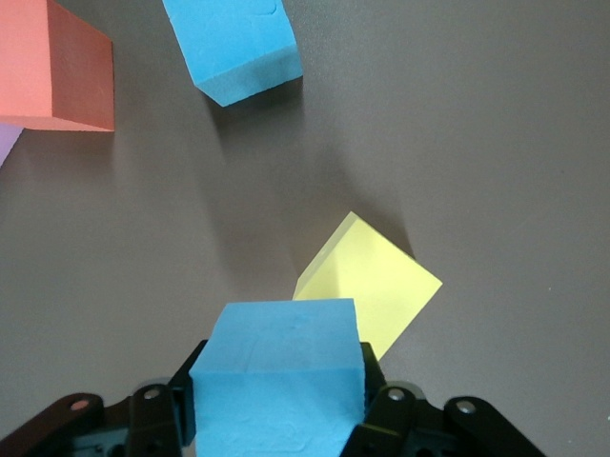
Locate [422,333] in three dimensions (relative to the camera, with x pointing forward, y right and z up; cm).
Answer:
(27.1, 8.4, -7.5)

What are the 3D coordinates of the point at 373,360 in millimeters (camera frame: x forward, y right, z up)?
(139, 24, -48)

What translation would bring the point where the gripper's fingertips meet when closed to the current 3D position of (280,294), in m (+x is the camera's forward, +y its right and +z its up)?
(0.107, -0.010, 0.017)

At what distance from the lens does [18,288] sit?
0.913 feet

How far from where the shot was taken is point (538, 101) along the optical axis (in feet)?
0.809

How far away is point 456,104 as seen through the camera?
0.817ft

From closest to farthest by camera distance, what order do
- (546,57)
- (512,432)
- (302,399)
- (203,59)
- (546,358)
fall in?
(512,432)
(302,399)
(203,59)
(546,57)
(546,358)

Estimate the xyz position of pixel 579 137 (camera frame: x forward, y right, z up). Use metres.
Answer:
(0.249, 0.185, 0.065)

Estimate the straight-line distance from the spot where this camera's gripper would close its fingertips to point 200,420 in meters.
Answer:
0.048

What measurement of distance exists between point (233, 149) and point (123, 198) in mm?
88

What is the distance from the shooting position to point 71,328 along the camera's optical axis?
28.1 centimetres

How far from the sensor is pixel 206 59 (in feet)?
0.638

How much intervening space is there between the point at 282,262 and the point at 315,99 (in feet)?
0.381

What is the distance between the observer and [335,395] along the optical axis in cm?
12.0

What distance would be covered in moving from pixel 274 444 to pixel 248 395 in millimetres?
19

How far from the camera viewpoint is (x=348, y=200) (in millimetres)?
261

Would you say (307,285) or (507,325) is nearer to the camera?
(307,285)

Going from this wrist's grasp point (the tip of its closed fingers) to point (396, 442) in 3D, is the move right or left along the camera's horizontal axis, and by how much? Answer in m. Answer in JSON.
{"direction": "right", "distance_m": 0.031}

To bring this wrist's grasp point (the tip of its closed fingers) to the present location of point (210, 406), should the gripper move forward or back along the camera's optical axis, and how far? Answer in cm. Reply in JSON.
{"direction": "back", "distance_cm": 4.1}

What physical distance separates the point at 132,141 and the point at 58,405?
0.201 meters

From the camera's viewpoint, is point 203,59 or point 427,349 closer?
point 203,59

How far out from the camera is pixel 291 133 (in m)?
0.256

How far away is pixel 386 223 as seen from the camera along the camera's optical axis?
0.261 m

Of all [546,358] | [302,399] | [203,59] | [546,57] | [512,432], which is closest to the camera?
[512,432]

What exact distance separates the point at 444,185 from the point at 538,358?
0.484 ft

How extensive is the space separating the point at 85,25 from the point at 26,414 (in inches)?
11.60

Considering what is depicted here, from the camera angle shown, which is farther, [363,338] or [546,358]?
[546,358]
